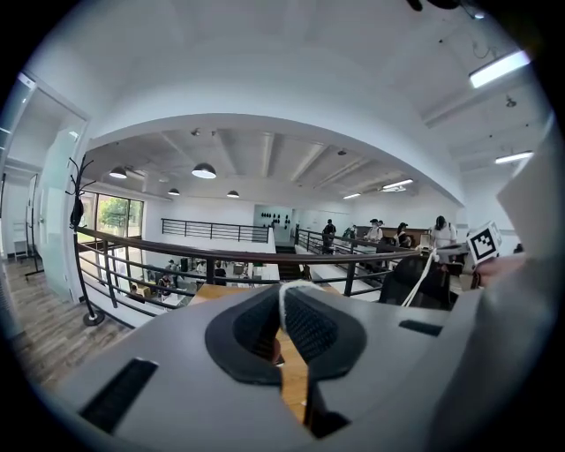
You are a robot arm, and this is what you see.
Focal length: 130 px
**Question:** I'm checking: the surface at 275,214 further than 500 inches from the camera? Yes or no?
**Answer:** No.

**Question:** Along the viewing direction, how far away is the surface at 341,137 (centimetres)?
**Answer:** 109.7 centimetres.

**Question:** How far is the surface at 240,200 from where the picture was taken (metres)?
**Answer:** 6.508 metres.

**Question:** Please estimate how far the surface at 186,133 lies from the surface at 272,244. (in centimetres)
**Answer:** 480.6 centimetres.

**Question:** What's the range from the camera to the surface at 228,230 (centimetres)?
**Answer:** 640.8 centimetres.

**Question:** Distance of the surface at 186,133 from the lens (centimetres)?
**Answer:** 273.5 centimetres.

